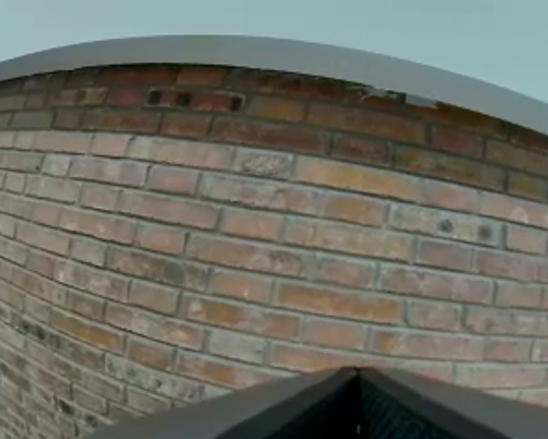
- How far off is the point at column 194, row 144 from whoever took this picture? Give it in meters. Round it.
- Estimated at 0.56m.
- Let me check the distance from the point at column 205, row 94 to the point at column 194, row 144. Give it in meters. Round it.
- 0.11m
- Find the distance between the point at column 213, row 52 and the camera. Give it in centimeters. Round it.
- Somewhere near 48cm.
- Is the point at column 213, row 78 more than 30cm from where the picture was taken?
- yes
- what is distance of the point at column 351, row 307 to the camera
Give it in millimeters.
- 467mm.
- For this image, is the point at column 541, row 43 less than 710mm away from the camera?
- yes
